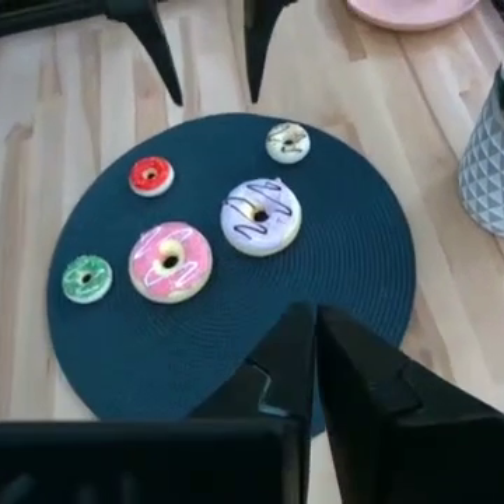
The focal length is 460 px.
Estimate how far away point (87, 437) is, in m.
0.034
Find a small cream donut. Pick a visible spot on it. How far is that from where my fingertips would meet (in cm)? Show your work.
Where the fingertips would meet: at (321, 327), depth ≈ 10.9 cm
Small cream donut: at (287, 140), depth ≈ 51.1 cm
Ahead = object depth - fingertip depth = 51.1 - 10.9 = 40.2 cm
Right of the fingertips ≈ 0.2 cm
Down from the fingertips ≈ -14.1 cm
Distance = √(ahead² + right² + down²) = √(40.2² + 0.2² + (-14.1)²) = 42.6 cm
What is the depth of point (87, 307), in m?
0.461
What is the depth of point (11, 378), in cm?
44.1
